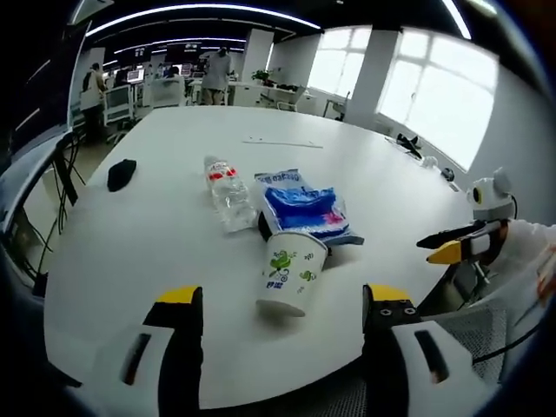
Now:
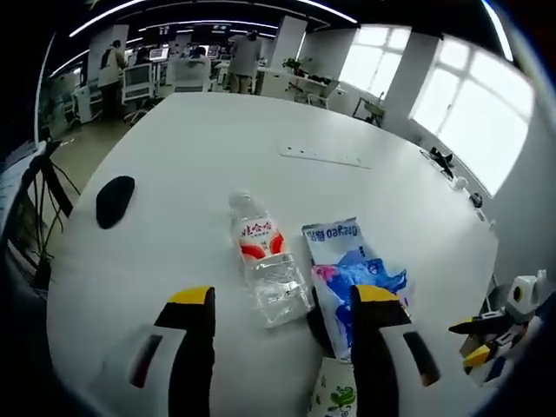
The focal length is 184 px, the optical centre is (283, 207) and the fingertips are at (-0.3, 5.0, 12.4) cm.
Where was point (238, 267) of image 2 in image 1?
[210, 201]
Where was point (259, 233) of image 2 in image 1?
[220, 168]
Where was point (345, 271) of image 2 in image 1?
[281, 191]
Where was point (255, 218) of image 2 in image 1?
[218, 162]
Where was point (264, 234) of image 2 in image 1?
[223, 168]
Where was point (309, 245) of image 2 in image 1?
[260, 186]
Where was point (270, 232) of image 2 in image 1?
[227, 167]
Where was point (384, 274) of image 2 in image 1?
[316, 194]
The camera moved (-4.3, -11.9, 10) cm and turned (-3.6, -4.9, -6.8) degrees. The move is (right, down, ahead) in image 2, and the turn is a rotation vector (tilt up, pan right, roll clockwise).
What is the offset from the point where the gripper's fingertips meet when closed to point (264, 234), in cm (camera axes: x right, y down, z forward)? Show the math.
In image 1: (223, 168)
Lens distortion: small
With the camera's turn undone = (223, 168) rotated by (3.6, 4.9, 6.8) degrees = (245, 151)
Disparity in y = 151 - 234 = -83 px
Pixels from centre = 151 - 207 = -56 px
Depth = (focal length · move down - pixels from centre · move ahead) / disparity = (184 · (-11.9) - (-56) · 10) / (-83) = (-2189.6 - (-560)) / (-83) = -1629.6 / (-83) = 19.6 cm
Right of the camera = (x - centre x) · depth / focal length = (264 - 283) · 19.6 / 184 = -2.0 cm
Down from the camera = (y - centre y) · depth / focal length = (234 - 207) · 19.6 / 184 = 2.9 cm
Offset = (right, down, depth) - fingertips = (-2.0, 2.9, 19.6) - (-0.3, 5.0, 12.4) = (-1.7, -2.1, 7.2) cm
Would the fingertips close on that exact spot? no
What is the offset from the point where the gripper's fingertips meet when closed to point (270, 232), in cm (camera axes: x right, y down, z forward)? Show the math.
In image 1: (227, 167)
Lens distortion: small
With the camera's turn undone = (227, 167) rotated by (3.6, 4.9, 6.8) degrees = (249, 150)
Disparity in y = 150 - 232 = -82 px
Pixels from centre = 150 - 207 = -57 px
Depth = (focal length · move down - pixels from centre · move ahead) / disparity = (184 · (-11.9) - (-57) · 10) / (-82) = (-2189.6 - (-570)) / (-82) = -1619.6 / (-82) = 19.8 cm
Right of the camera = (x - centre x) · depth / focal length = (270 - 283) · 19.8 / 184 = -1.4 cm
Down from the camera = (y - centre y) · depth / focal length = (232 - 207) · 19.8 / 184 = 2.7 cm
Offset = (right, down, depth) - fingertips = (-1.4, 2.7, 19.8) - (-0.3, 5.0, 12.4) = (-1.1, -2.3, 7.4) cm
Would the fingertips close on that exact spot? no
